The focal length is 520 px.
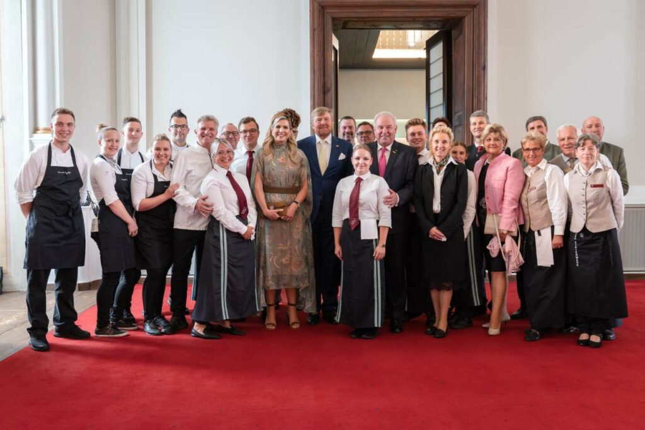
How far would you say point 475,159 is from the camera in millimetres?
3992

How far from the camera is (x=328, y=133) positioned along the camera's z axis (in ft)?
12.8

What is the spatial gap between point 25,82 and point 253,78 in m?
2.27

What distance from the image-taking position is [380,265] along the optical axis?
3.50 metres

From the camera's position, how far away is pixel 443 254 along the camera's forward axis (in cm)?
348

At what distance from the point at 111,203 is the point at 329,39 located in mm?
3480

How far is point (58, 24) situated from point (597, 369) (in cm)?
531

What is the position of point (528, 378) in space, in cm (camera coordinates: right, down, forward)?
(106, 84, 270)

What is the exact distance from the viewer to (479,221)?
12.1ft

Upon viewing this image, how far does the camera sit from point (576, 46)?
5855 mm

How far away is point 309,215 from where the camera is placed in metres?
3.80

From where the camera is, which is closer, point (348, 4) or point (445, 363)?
point (445, 363)

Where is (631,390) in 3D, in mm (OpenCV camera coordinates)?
(1494, 847, 2539)

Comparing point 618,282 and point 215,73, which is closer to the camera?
point 618,282

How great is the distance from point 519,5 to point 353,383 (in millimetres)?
5001

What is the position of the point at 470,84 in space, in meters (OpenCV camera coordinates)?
(1.67, -1.48, 5.92)

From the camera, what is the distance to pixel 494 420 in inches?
86.7

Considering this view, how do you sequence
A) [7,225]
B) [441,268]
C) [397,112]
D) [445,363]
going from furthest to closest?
[397,112], [7,225], [441,268], [445,363]

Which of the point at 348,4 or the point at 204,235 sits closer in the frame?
the point at 204,235

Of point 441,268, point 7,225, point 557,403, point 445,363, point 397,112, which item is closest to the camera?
point 557,403

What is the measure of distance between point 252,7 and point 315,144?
282 centimetres

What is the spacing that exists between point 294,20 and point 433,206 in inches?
134

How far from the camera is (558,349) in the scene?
127 inches
